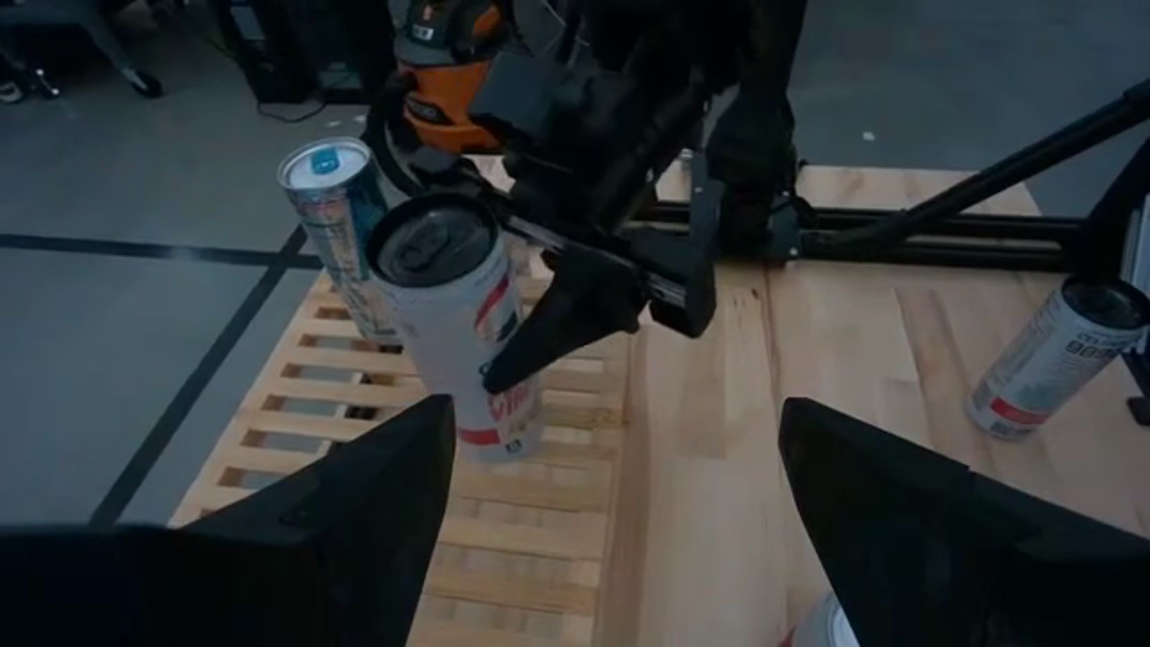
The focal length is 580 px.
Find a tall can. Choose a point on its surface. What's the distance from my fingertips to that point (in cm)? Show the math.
Where the fingertips would meet: at (632, 431), depth ≈ 11.0 cm
Tall can: at (437, 252), depth ≈ 22.5 cm
Ahead = object depth - fingertip depth = 22.5 - 11.0 = 11.5 cm
Right of the fingertips ≈ -6.5 cm
Down from the fingertips ≈ -4.9 cm
Total distance = √(ahead² + right² + down²) = √(11.5² + (-6.5)² + (-4.9)²) = 14.1 cm
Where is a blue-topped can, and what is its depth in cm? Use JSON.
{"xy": [329, 173], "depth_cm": 32.1}
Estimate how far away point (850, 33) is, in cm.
301.3
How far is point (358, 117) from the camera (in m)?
2.788
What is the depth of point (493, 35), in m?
2.160
